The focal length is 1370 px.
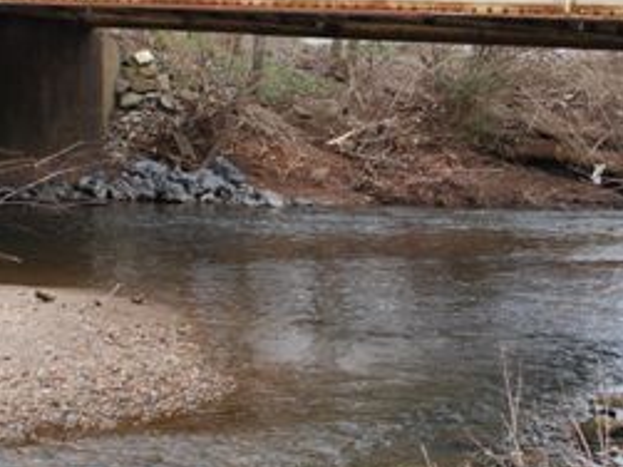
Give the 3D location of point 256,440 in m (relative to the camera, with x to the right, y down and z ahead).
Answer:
(-0.34, 1.29, 8.71)

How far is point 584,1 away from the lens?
11.7 m

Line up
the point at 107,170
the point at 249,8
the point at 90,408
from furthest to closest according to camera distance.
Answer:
1. the point at 107,170
2. the point at 249,8
3. the point at 90,408

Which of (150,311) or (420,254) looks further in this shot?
(420,254)

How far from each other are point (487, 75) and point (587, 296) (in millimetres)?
11829

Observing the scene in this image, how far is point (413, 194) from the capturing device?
24147 millimetres

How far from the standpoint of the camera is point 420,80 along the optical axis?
2684 centimetres

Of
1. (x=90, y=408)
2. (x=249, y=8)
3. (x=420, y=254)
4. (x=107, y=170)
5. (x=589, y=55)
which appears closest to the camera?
(x=90, y=408)

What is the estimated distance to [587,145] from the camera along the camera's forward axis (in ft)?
84.6

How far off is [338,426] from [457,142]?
57.4ft

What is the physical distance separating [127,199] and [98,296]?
363 inches

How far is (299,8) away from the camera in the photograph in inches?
514

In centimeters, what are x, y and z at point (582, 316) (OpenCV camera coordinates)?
(268, 82, 1366)

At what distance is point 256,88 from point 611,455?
58.7 ft

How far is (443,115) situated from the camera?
26426mm

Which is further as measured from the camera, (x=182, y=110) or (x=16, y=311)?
(x=182, y=110)

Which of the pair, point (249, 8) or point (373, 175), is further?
point (373, 175)

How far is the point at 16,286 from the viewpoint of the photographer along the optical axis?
1359 cm

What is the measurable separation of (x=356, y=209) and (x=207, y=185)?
252 cm

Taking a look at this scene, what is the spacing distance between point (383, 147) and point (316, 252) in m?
8.30

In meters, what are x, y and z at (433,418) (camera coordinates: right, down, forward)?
(0.83, 1.26, 9.50)

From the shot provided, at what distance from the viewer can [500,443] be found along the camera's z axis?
8.90 metres

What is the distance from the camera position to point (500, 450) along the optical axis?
873cm
